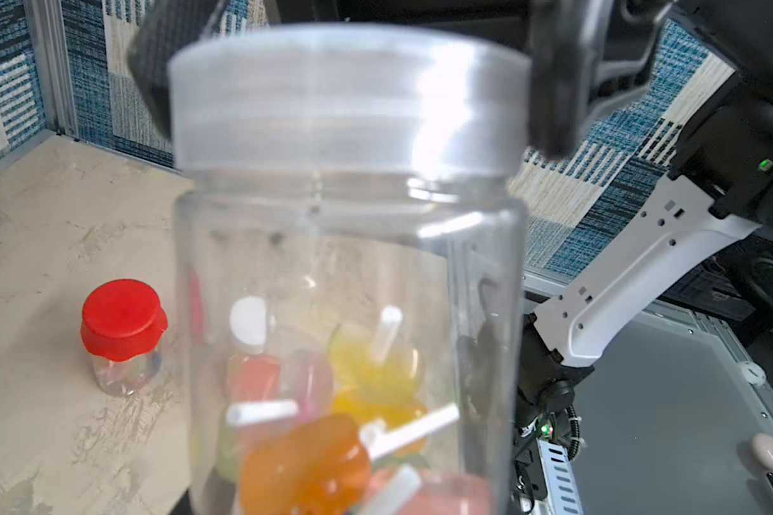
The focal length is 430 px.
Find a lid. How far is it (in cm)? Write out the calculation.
Position in the image: (123, 310)
Edges: (107, 282), (134, 356)
Apparent span = √((134 − 107)² + (356 − 282)²) = 79 px
Real span ≈ 7.1 cm
Distance = focal length × real span ÷ apparent span = 430 × 7.1 ÷ 79 = 38.6 cm
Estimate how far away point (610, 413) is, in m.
0.597
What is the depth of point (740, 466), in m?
0.591
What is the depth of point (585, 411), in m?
0.587
